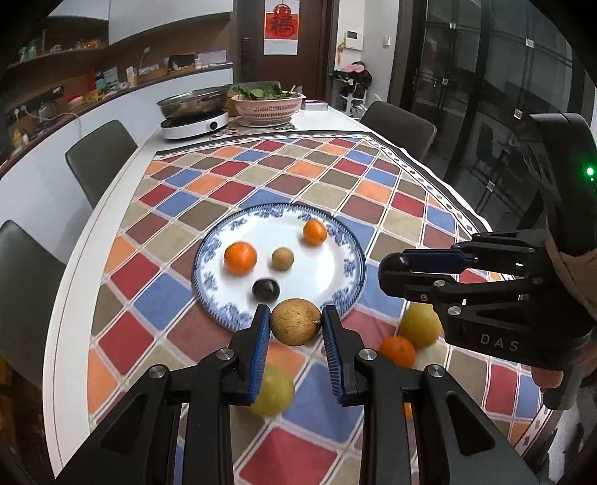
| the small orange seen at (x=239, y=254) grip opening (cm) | 4.0 |
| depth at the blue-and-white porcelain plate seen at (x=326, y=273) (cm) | 28.3 |
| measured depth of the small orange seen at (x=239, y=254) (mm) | 258 |
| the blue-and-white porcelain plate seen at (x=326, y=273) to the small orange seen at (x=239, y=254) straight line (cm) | 10.8 |
